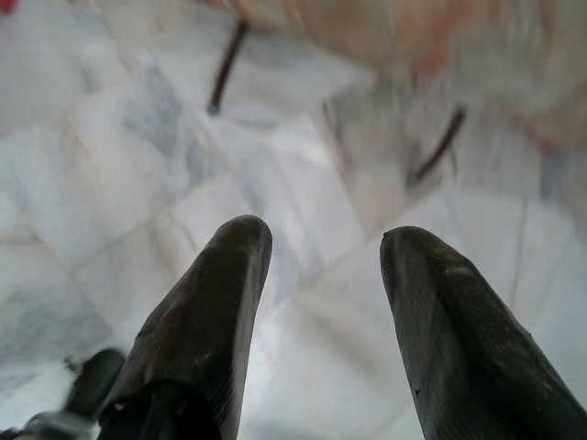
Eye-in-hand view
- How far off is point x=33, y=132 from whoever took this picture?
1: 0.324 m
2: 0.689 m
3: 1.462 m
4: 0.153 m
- 2
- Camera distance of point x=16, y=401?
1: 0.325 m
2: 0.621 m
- 2
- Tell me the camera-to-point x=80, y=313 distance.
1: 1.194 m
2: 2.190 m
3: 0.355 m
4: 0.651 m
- 4
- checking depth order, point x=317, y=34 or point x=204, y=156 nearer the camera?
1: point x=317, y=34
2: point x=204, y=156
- 1
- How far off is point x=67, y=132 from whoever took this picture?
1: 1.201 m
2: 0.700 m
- 2
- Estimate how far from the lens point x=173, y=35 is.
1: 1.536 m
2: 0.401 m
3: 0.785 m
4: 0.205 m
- 3
